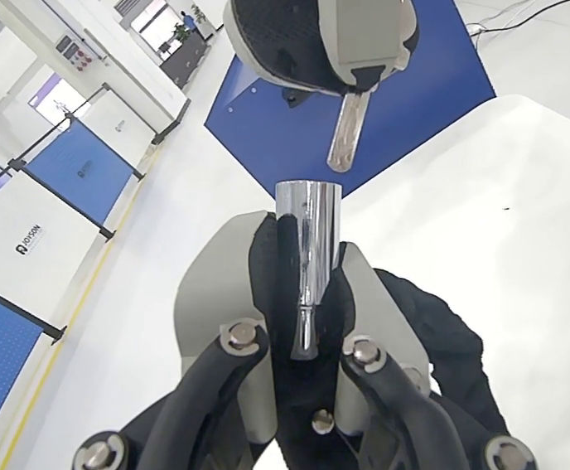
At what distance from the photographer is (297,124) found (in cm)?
64.9

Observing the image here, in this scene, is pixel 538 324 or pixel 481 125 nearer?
pixel 538 324

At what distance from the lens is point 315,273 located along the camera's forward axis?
0.119 meters

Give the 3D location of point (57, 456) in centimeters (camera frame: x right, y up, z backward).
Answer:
(-116.2, -112.4, -197.9)

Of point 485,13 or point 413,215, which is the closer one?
point 413,215

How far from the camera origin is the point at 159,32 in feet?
22.314

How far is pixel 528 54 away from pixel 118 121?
5.379m

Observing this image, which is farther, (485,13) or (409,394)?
(485,13)

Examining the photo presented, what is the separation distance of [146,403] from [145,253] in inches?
65.95

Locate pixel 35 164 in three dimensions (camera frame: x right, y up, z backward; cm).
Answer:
(-254.0, 71.6, -412.9)

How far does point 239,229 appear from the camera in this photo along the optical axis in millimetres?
122

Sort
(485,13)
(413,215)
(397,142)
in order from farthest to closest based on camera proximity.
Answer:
(485,13)
(397,142)
(413,215)

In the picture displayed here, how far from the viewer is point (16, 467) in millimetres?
2212

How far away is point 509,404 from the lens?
28.2 cm

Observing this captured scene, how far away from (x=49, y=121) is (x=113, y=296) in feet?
11.859

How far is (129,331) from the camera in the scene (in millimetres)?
2420

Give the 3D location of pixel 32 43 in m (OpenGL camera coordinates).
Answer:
(-3.029, 2.299, -4.863)

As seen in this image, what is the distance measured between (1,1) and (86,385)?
4582 mm

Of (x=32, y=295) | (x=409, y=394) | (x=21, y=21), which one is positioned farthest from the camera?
(x=21, y=21)

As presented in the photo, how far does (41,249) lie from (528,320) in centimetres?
413.6

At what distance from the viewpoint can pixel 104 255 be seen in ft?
13.532

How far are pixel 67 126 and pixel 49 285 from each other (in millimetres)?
2213

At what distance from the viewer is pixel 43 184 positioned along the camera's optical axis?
4095 mm
